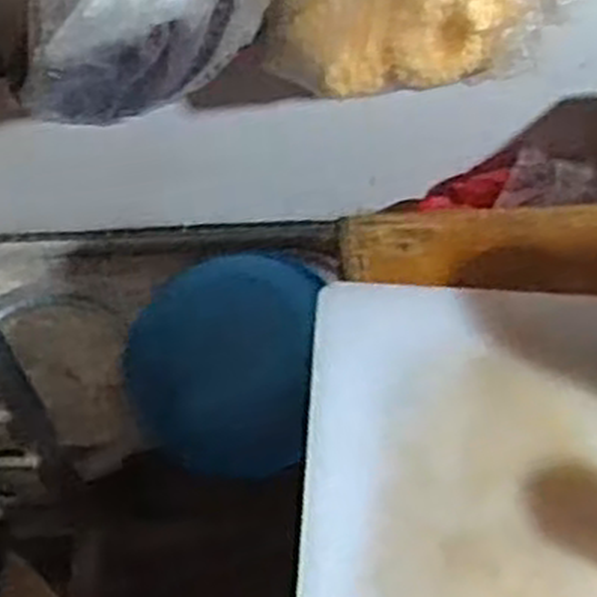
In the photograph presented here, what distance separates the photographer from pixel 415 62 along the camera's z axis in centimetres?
95.3

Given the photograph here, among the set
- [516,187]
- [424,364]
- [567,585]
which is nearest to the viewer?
[567,585]

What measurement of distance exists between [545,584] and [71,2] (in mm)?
531

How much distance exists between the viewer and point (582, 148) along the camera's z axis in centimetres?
124.3

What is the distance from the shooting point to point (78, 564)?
1201mm

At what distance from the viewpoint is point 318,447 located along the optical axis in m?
0.802

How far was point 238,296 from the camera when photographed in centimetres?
134.5

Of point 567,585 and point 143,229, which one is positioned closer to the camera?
point 567,585

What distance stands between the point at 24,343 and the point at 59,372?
0.060 metres

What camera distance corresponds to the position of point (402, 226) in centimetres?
94.4

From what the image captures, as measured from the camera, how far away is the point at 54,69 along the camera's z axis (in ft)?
2.616

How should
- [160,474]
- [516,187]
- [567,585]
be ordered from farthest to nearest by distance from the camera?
[160,474]
[516,187]
[567,585]

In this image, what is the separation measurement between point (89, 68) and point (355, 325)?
294 millimetres

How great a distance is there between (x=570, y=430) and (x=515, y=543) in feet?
0.362

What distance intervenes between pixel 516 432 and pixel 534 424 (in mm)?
16

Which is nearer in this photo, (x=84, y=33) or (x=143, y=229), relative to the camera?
(x=84, y=33)

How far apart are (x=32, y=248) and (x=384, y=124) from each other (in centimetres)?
49.6

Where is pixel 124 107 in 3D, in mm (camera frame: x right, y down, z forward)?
(-151, -165, 881)

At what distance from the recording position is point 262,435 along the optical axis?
4.363 ft

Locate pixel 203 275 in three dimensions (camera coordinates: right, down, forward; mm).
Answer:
(-124, -31, 1356)

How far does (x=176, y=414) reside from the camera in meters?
1.348

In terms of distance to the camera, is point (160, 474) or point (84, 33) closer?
point (84, 33)

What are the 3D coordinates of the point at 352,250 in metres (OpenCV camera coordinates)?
(0.048, -0.044, 0.929)
